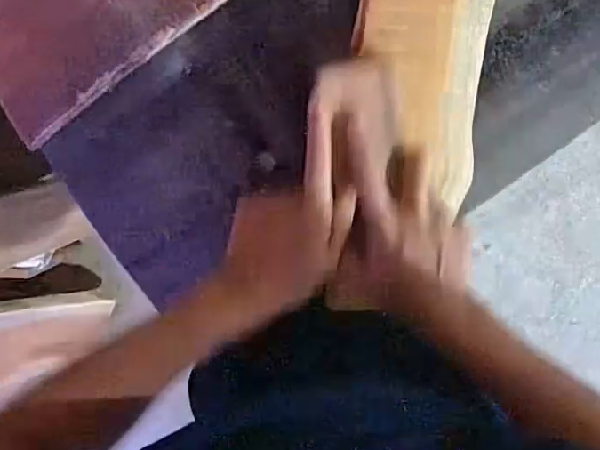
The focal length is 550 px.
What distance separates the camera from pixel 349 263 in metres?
0.41

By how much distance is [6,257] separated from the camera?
34.22 inches

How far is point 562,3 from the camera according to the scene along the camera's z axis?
1.369 ft

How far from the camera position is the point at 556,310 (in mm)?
1362

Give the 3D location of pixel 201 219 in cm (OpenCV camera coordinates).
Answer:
(-8.7, -0.3, 47.6)

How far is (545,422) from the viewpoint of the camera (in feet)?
1.14

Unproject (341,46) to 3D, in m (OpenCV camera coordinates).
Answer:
(0.032, -0.146, 0.434)

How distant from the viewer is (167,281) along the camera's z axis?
49.4cm

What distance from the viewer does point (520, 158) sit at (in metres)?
0.47

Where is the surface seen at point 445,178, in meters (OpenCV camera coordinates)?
(0.122, -0.038, 0.448)

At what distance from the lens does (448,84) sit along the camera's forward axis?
42.1 centimetres

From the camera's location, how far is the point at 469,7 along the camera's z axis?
39.9cm
